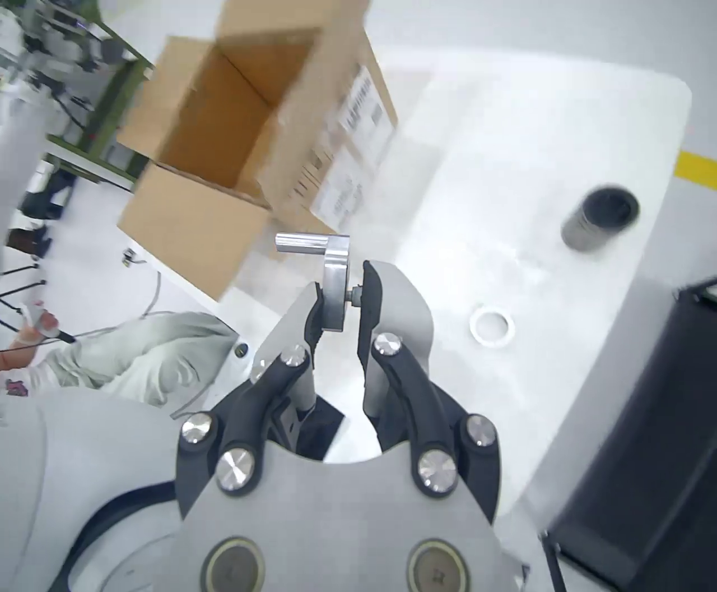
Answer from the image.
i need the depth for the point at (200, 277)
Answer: 323 millimeters.
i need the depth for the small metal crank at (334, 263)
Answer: 124 millimeters.
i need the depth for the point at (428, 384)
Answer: 76 millimeters.
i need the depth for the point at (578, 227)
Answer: 261 millimeters.
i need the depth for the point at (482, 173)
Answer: 367 millimeters.
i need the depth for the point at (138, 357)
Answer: 765 millimeters.
